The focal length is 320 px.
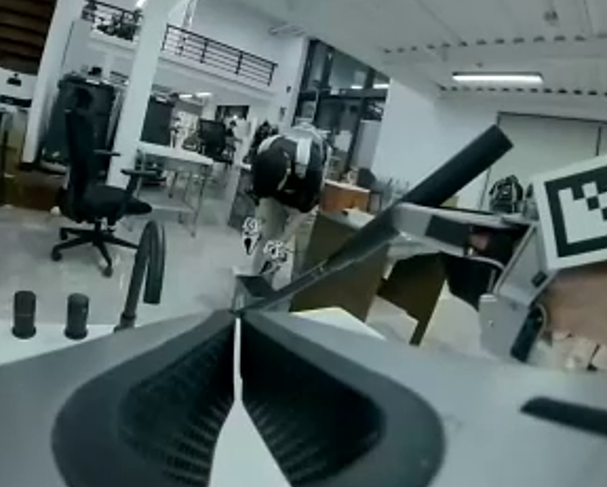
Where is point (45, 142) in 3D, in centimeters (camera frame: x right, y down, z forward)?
(-256.4, -89.7, 241.2)

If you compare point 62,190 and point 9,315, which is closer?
point 9,315

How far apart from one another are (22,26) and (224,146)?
339.4 centimetres

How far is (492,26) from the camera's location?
9.509 ft

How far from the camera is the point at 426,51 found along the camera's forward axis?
12.731ft

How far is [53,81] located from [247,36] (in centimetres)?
405.1

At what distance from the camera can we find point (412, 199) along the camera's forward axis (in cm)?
30.1

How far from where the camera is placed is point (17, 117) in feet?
6.70

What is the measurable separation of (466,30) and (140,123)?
151.69 inches

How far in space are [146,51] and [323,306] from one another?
8.785 ft

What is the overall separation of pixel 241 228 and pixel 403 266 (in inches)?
81.81

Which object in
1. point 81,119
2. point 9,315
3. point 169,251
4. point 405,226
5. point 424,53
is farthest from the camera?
point 424,53

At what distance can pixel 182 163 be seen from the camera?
2897mm

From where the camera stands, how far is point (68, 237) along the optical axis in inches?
82.27

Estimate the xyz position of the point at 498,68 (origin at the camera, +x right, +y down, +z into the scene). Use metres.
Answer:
(2.765, -2.161, 3.719)

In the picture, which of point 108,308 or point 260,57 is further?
point 260,57

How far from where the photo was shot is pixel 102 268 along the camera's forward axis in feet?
6.34

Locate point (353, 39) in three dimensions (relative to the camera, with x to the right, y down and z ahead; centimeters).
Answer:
(79.7, -273.0, 382.7)

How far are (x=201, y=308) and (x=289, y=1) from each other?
350.0 centimetres

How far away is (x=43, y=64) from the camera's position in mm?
2010

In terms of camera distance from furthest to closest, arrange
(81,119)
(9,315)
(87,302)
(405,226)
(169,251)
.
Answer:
(169,251) → (81,119) → (9,315) → (87,302) → (405,226)

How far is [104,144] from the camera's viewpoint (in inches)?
111.02

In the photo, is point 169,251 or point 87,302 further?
point 169,251
